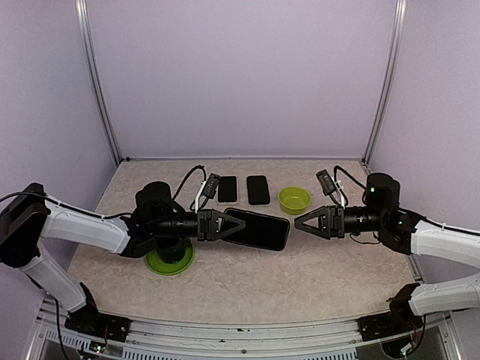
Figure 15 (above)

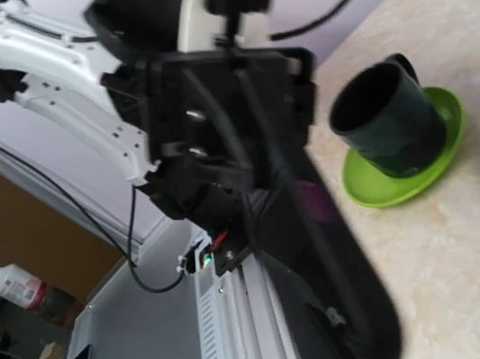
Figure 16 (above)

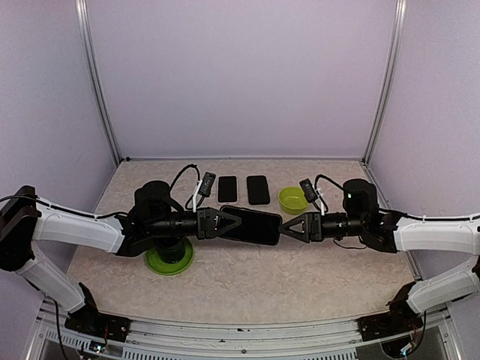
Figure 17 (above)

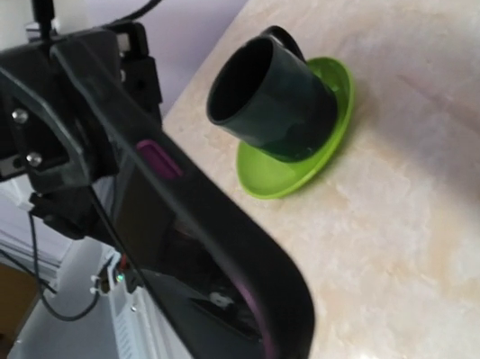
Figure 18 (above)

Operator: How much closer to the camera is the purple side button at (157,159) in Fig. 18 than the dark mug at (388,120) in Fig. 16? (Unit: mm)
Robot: 285 mm
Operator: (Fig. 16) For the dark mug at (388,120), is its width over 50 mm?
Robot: yep
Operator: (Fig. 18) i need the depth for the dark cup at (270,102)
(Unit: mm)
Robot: 353 mm
